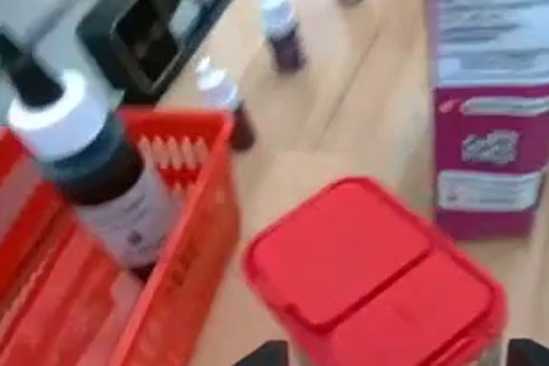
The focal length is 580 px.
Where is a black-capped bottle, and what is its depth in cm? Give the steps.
Pixel: (63, 121)
Edge pixels: (43, 172), (116, 118)
Size in the image = √((116 − 43)² + (172 − 118)²) = 91 px
Physical size ≈ 3.1 cm
Depth = focal length × physical size / size in the image = 580 × 3.1 / 91 = 19.8 cm
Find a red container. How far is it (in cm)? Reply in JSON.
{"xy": [391, 308], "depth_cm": 13.9}
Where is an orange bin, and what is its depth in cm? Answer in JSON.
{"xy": [11, 356], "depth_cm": 25.2}
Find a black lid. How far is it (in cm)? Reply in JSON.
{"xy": [39, 89], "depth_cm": 18.1}
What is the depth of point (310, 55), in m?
0.34
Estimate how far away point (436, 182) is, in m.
0.22
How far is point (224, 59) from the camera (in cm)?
35.2
